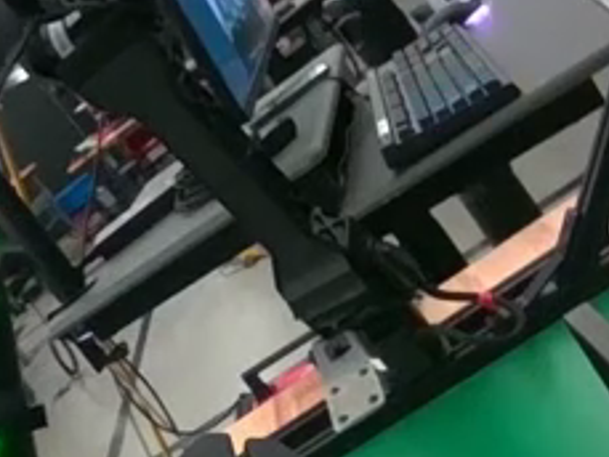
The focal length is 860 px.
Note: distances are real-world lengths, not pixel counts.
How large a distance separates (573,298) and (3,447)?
49.7cm

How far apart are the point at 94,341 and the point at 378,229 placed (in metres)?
0.436

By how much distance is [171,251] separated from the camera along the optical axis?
1108 millimetres

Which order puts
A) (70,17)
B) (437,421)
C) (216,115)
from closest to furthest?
(70,17) → (216,115) → (437,421)

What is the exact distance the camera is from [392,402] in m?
0.716

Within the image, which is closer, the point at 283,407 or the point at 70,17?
the point at 70,17

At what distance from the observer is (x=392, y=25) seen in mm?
1992

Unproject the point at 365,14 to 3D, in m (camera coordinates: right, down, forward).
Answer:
(0.121, -0.458, 1.969)

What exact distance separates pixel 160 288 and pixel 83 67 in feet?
1.965

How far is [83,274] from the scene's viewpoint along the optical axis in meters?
1.215

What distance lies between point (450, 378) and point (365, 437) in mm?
84

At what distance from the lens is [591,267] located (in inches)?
27.67

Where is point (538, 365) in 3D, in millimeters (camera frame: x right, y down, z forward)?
(169, 102, 664)

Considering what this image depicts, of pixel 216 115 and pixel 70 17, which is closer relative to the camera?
pixel 70 17

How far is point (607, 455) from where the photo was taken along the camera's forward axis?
1.783 feet

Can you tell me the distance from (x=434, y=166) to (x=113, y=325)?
0.475m

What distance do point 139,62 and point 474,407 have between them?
0.353 m

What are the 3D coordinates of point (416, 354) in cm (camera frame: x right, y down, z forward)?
(8.7, 10.3, 71.3)

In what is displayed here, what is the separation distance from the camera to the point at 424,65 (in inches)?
49.58

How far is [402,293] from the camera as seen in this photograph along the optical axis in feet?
2.324

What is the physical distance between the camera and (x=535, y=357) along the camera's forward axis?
2.218 feet

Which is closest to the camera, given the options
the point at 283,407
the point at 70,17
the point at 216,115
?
the point at 70,17

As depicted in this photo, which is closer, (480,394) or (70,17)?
(70,17)
